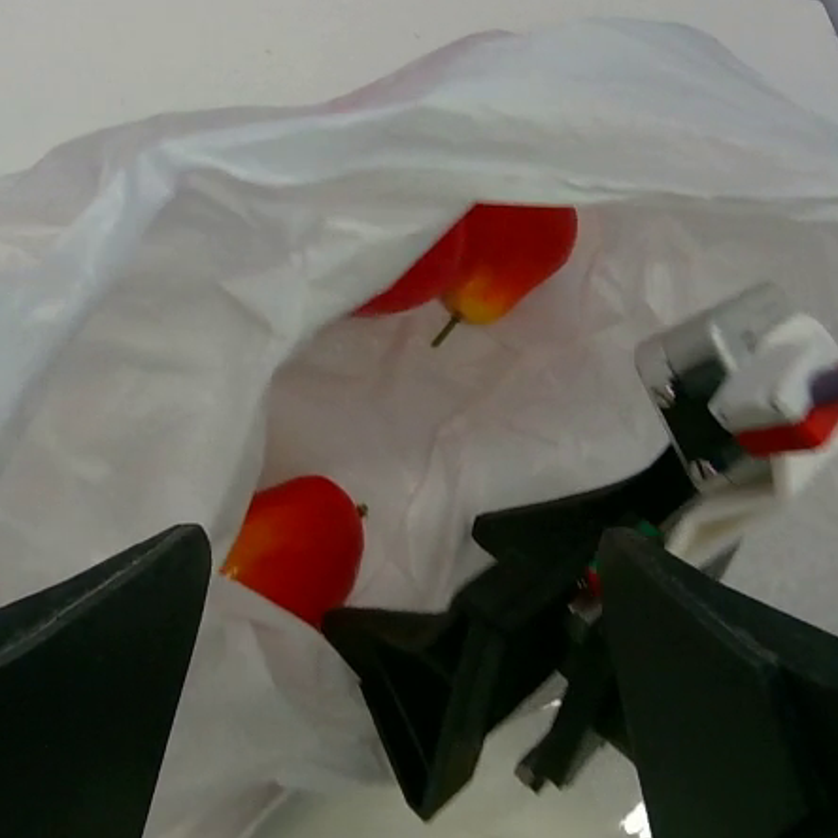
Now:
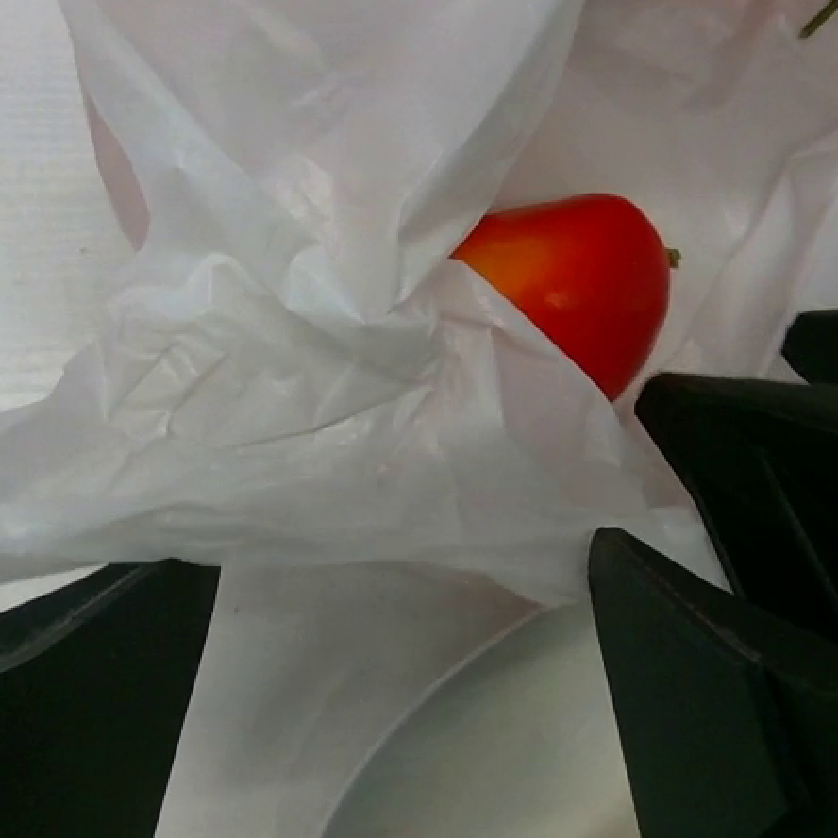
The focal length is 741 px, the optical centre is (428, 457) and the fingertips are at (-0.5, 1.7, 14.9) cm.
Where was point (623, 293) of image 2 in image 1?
[328, 544]
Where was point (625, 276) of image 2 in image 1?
[328, 532]
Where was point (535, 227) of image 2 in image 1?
[261, 511]
